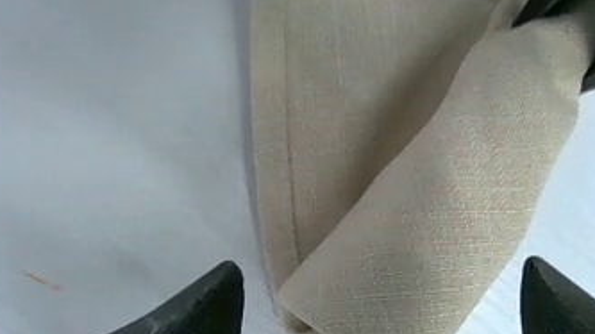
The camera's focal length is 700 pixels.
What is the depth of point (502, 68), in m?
0.20
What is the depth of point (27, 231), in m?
0.18
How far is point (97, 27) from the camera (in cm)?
18.4
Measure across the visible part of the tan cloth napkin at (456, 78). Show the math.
Physical size ~ 10.0 cm
Edges: (252, 91), (584, 71)
Size in pixels = sqrt((584 - 252)**2 + (91 - 71)**2) = 333 px
